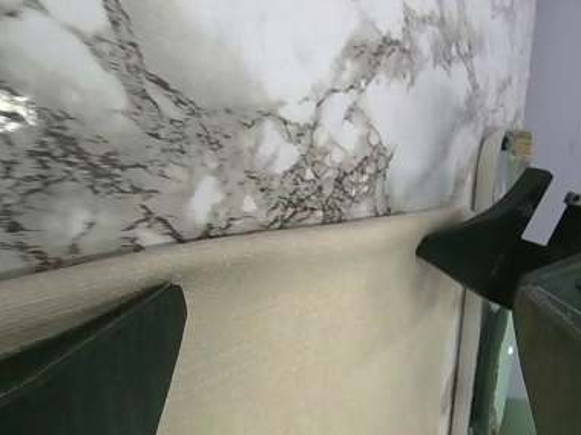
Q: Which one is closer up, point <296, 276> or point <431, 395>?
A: Closer: point <296, 276>
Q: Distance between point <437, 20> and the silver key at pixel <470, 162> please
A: I'd need a view that shows the silver key, and this one doesn't.
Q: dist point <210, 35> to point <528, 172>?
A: The distance is about 0.314 m.
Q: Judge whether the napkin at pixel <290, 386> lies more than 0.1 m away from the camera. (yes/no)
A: Yes.
